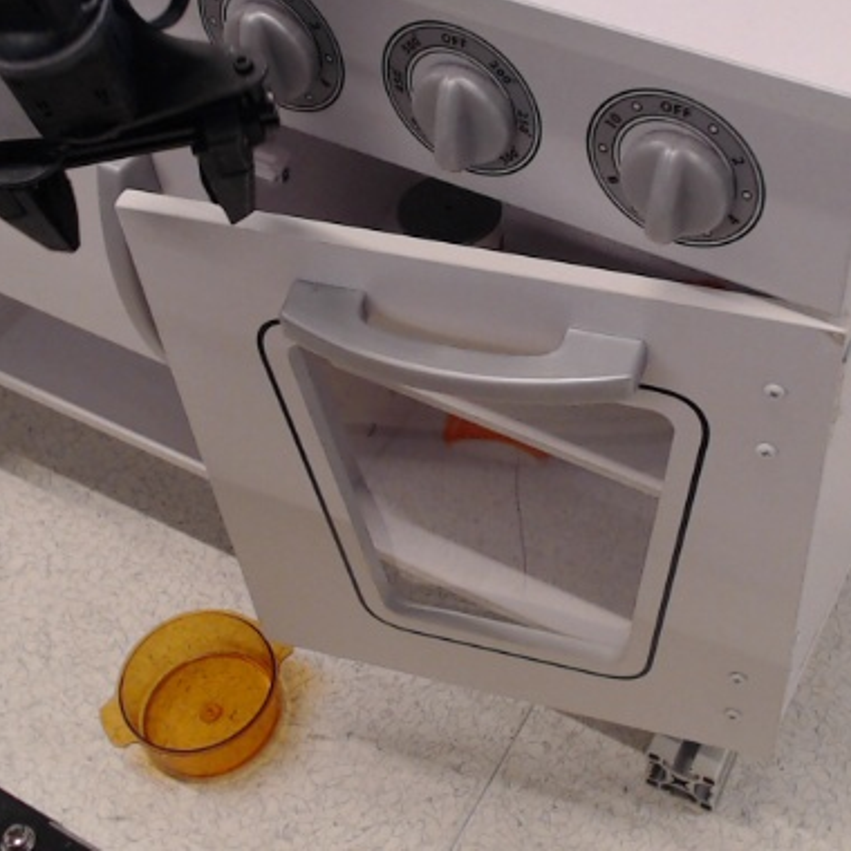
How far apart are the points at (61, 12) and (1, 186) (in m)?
0.084
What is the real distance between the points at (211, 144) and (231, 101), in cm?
1.4
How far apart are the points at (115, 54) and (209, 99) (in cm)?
3.1
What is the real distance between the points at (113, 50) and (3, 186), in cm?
6.2
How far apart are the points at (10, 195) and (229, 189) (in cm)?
6.5
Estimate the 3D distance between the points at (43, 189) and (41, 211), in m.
0.013
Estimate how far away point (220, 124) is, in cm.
40.8
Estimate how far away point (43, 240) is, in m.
0.437
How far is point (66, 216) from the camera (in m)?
0.447
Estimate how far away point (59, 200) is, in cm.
44.3
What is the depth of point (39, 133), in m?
0.391
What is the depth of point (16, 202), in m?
0.412
